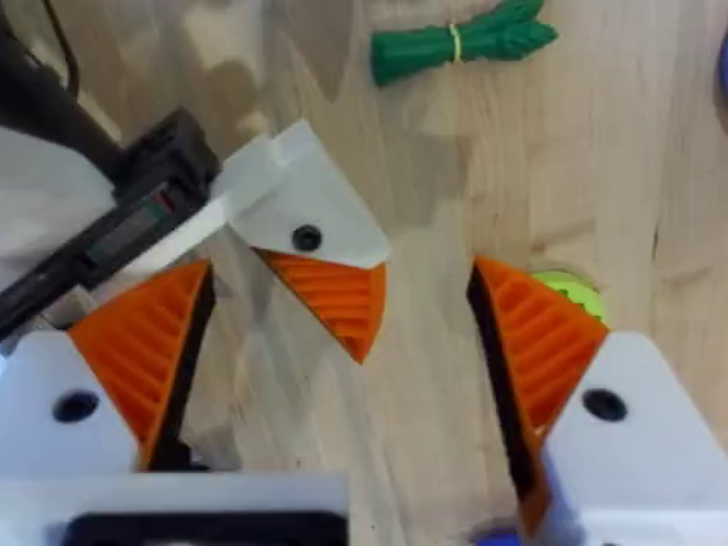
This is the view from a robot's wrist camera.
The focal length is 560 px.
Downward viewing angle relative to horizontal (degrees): 59
